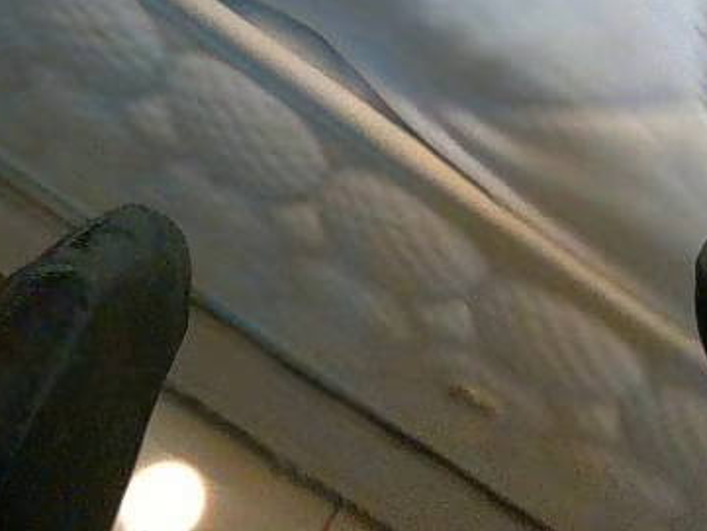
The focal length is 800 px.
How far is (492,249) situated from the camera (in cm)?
27.1

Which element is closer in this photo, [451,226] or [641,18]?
[641,18]

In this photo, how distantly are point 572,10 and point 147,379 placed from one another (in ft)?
0.556

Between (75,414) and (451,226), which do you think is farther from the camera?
(451,226)

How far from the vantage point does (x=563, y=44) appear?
0.711ft

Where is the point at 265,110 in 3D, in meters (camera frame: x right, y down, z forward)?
(-0.031, -0.055, 0.279)

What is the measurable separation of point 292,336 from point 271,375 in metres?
0.091

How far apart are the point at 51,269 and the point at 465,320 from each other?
0.801 feet

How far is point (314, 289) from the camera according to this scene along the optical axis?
0.355 metres

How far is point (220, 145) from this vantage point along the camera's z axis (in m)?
0.306

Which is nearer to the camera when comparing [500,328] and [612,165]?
[612,165]

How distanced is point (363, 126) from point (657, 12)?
0.099 metres

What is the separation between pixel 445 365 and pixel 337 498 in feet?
1.396

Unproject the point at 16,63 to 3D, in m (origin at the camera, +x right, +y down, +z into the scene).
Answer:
(-0.146, -0.088, 0.344)

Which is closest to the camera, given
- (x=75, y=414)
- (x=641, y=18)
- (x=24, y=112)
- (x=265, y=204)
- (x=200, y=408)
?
(x=75, y=414)

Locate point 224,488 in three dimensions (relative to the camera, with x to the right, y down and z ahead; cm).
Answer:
(-11.2, 19.2, 72.1)

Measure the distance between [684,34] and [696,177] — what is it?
0.041 metres

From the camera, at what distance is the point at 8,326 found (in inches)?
2.77

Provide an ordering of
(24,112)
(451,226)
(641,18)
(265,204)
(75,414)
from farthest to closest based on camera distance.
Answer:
(24,112), (265,204), (451,226), (641,18), (75,414)

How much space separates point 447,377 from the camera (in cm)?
35.4

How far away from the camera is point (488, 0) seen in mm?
217

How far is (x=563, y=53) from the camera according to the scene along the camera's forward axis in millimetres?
218

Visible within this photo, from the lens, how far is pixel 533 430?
13.67 inches
